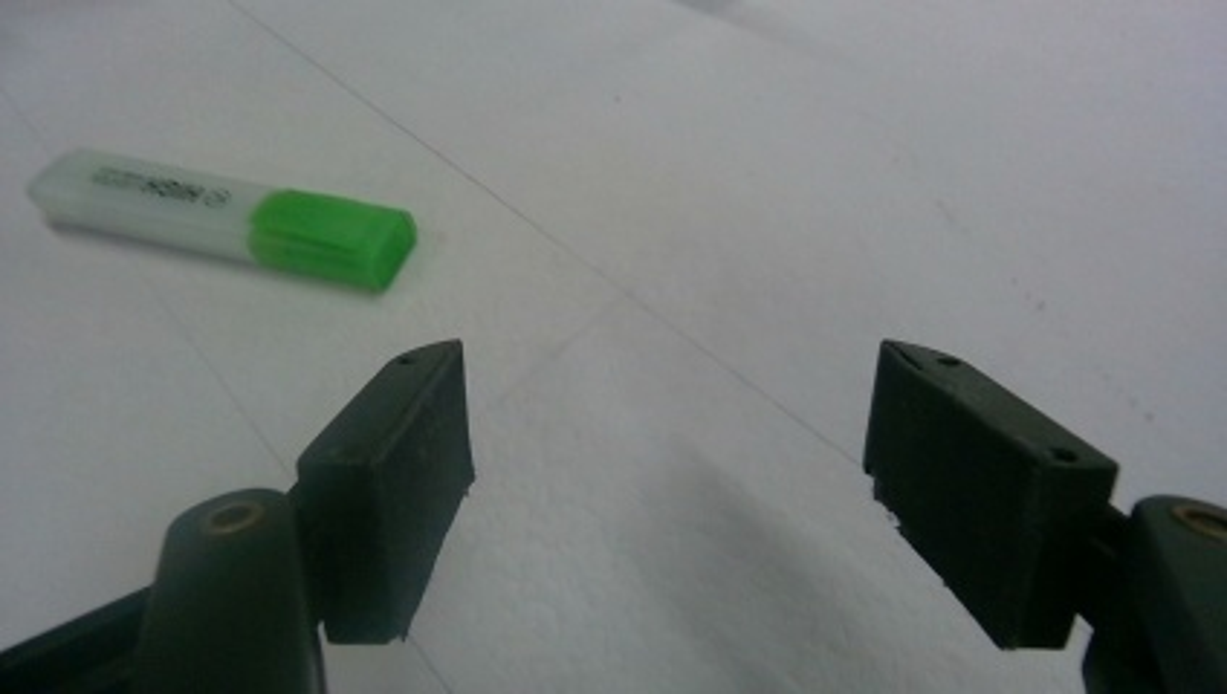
[request] the green cap how wide
[reply] Around 2.3 centimeters.
[request] What is the real-world size of the green cap at its longest?
[reply] Around 4.3 centimeters.
